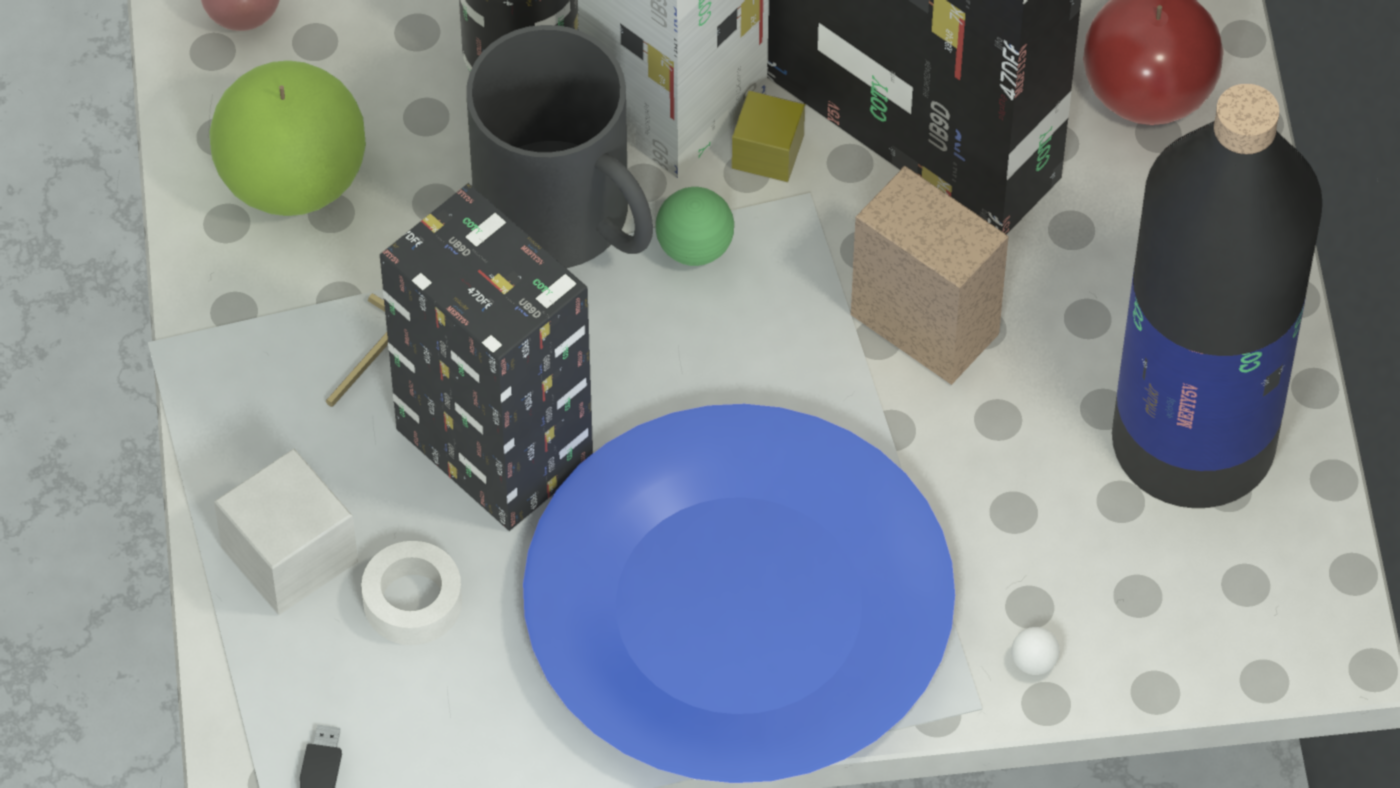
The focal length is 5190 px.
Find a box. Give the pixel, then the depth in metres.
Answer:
[488, 355], 2.584 metres

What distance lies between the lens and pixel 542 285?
8.528 ft

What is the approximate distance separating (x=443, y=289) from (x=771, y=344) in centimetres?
25.4

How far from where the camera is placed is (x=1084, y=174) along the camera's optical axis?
2845 millimetres

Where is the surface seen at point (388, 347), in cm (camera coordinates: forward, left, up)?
(268.7, 16.1, 2.4)

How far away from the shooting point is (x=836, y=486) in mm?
2729

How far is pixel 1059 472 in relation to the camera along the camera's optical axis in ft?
9.018

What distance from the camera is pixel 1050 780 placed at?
3518 millimetres

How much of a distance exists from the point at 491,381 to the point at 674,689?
0.197m

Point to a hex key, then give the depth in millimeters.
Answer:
(363, 362), 2775 millimeters

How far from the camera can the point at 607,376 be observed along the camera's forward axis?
2777mm

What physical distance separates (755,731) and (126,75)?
130.6 centimetres

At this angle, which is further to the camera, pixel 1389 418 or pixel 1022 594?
pixel 1389 418

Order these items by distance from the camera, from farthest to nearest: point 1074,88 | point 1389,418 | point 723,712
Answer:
point 1389,418 > point 1074,88 > point 723,712

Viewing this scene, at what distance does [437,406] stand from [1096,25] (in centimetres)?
43.3

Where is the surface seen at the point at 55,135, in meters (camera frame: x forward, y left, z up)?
(3.787, 0.471, 0.189)

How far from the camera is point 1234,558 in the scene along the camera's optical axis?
272.2 centimetres

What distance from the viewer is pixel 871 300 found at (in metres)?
2.767

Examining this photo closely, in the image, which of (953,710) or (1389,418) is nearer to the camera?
(953,710)
